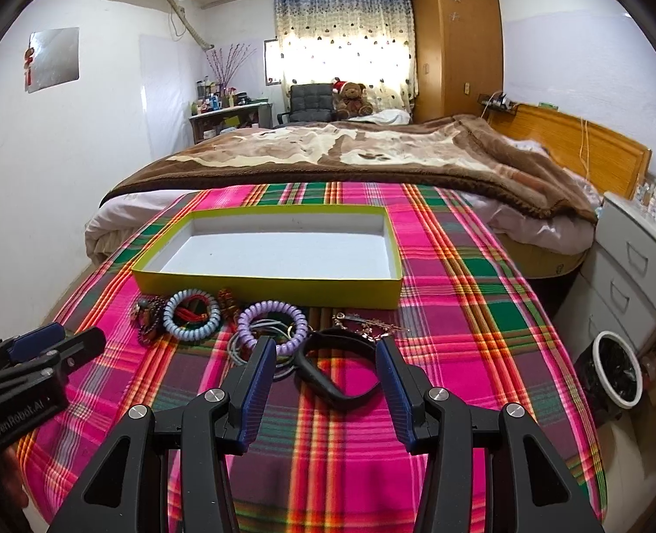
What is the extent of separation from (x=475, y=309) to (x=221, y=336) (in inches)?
9.22

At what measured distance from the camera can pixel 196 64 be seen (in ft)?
6.292

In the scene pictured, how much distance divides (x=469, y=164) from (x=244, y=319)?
1.078 m

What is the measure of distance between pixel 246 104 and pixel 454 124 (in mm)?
1918

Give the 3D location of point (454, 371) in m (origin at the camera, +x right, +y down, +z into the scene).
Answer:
(0.096, 0.078, 0.175)

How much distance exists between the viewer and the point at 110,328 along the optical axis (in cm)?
20.9

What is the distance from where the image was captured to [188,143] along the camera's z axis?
2.119 metres

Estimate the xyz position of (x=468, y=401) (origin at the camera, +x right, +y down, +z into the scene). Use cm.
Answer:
(10.0, 9.4, 15.3)

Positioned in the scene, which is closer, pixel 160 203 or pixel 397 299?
pixel 397 299

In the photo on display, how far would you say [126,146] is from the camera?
1.325 m

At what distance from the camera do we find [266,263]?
0.291 m

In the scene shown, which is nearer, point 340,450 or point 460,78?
point 340,450

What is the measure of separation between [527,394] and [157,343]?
0.314m

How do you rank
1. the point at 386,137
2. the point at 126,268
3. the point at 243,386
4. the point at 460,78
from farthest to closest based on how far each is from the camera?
the point at 460,78, the point at 386,137, the point at 126,268, the point at 243,386

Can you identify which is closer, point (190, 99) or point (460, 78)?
point (460, 78)

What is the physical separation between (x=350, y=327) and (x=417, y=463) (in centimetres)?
12.1

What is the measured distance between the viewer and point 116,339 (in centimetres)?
20.0

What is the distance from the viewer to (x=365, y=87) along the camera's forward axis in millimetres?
2230

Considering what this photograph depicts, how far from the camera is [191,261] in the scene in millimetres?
301

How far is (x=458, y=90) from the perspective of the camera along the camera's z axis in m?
1.549

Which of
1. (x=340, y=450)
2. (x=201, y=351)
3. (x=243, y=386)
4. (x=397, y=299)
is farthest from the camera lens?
(x=397, y=299)

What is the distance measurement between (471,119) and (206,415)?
2.094 meters

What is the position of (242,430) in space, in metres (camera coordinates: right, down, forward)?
(-0.025, 0.047, 0.064)
